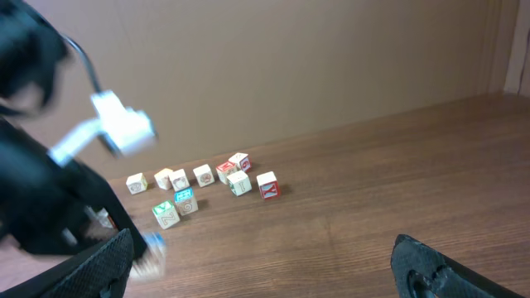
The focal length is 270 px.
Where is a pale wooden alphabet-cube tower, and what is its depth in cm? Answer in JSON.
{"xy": [238, 179], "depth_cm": 46.4}
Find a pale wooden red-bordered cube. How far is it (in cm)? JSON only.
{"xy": [267, 182], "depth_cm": 43.2}
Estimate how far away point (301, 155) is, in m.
0.545
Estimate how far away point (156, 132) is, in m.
0.624
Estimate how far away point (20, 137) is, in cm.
18.9
